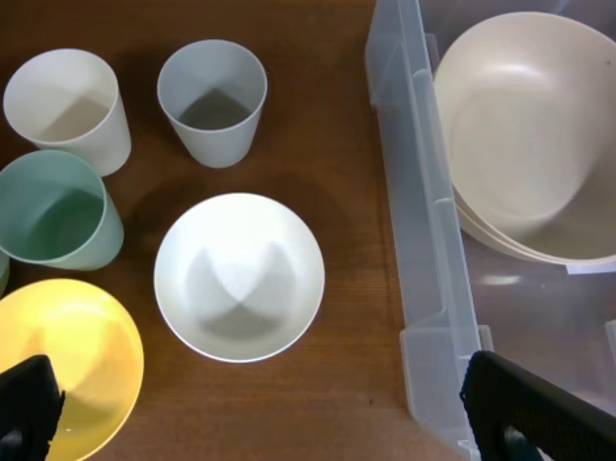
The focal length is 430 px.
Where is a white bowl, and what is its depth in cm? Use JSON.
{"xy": [237, 275], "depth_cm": 34.5}
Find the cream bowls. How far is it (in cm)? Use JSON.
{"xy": [553, 132], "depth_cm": 38.5}
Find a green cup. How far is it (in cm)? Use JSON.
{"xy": [49, 210], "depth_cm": 33.3}
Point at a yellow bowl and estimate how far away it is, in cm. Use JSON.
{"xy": [88, 350], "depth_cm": 32.1}
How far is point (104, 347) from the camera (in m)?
0.321
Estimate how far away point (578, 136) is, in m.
0.377
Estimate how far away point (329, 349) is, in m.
0.332
